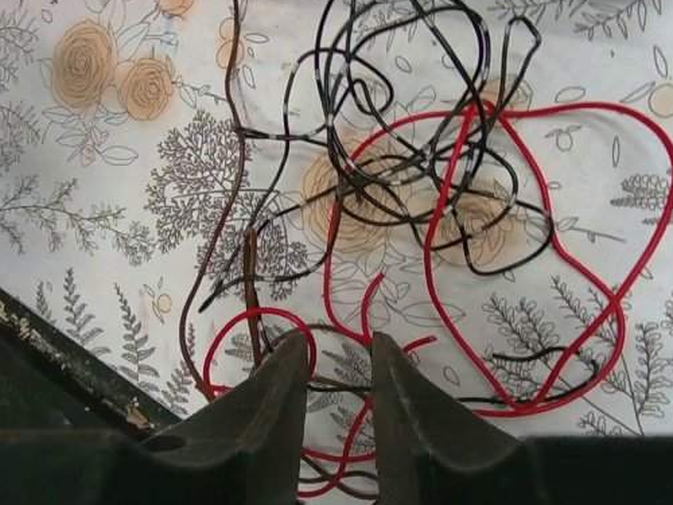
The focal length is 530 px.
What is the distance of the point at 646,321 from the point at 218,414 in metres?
0.123

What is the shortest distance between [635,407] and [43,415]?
24.9 cm

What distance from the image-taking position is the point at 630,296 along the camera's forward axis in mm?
149

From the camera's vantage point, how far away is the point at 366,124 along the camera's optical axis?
0.605 ft

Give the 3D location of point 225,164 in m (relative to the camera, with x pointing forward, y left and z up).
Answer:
(0.207, 0.043, 0.034)

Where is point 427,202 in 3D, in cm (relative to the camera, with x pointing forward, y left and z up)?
(17.4, -3.0, 1.6)

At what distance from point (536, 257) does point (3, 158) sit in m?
0.250

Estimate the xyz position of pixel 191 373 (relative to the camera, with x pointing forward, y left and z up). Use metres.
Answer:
(0.208, 0.057, -0.048)

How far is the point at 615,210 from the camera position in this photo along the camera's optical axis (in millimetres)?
152

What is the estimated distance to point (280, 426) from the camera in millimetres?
87

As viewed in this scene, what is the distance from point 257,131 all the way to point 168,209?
0.165 ft

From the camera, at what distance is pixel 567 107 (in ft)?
0.510

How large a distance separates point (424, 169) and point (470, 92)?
2.8cm

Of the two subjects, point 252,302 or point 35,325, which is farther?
point 35,325

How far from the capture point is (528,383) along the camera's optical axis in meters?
0.158

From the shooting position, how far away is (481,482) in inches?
1.63

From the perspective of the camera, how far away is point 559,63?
16.1 cm

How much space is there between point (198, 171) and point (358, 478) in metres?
0.131

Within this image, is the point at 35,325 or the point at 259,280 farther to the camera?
the point at 35,325

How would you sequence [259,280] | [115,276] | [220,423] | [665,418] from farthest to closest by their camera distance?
[115,276]
[259,280]
[665,418]
[220,423]

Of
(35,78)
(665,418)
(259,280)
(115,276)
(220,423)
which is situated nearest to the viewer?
(220,423)

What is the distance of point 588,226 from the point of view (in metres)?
0.154

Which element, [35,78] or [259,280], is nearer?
[259,280]
